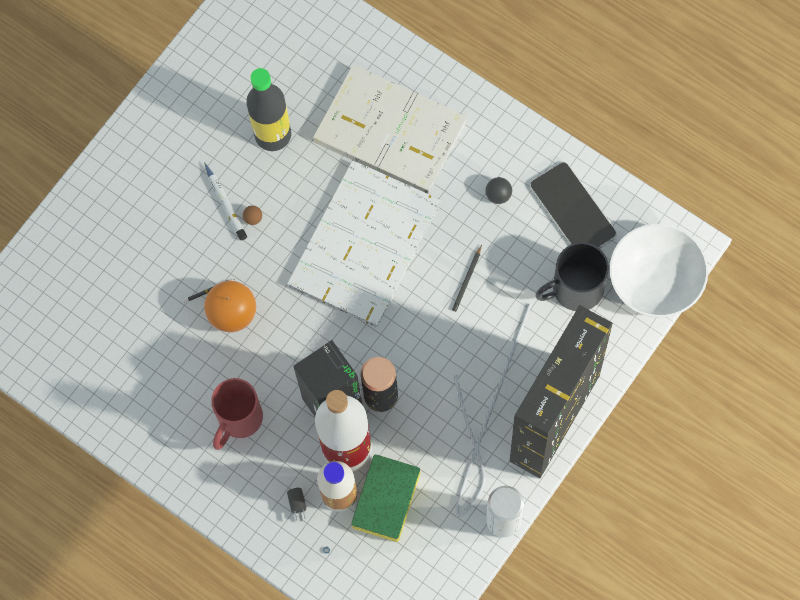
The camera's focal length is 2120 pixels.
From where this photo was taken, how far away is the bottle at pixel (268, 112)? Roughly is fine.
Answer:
11 feet
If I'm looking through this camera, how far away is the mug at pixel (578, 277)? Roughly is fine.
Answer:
11 feet
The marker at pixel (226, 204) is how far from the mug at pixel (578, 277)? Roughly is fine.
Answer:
2 feet
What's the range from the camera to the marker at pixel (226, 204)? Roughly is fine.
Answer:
11 feet
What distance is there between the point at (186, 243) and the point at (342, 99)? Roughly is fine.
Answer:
1 foot
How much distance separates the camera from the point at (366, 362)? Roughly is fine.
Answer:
10 feet
